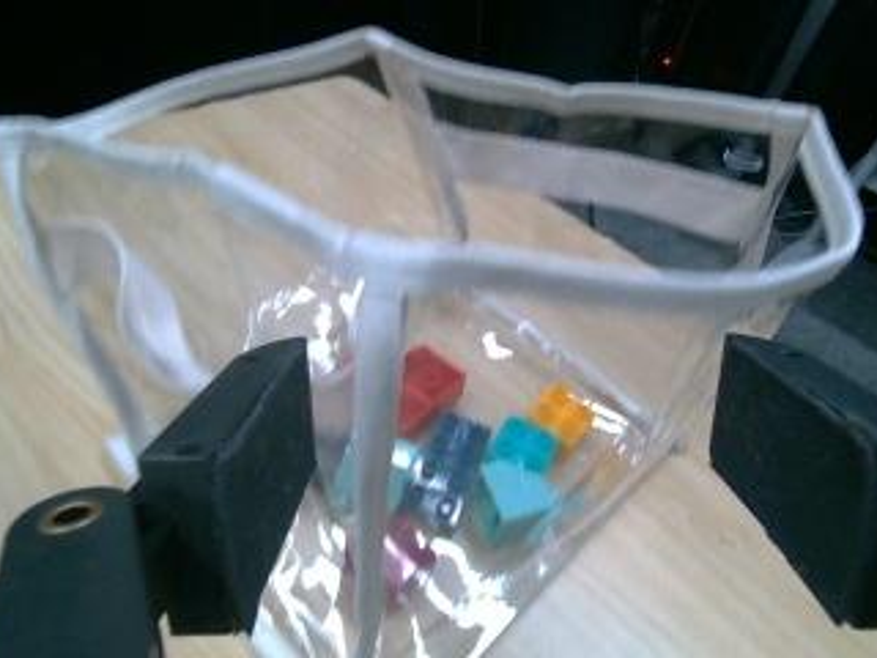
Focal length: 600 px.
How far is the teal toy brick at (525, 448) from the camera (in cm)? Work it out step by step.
Actual span ≈ 2.9 cm
Opposite edges: (500, 436), (549, 460)
Apparent span = √((549 − 500)² + (460 − 436)²) = 55 px
Distance from the camera = focal length × actual span / apparent span = 600 × 2.9 / 55 = 31.6 cm
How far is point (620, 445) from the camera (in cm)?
35.6
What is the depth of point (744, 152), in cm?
25.3
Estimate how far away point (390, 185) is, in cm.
51.4
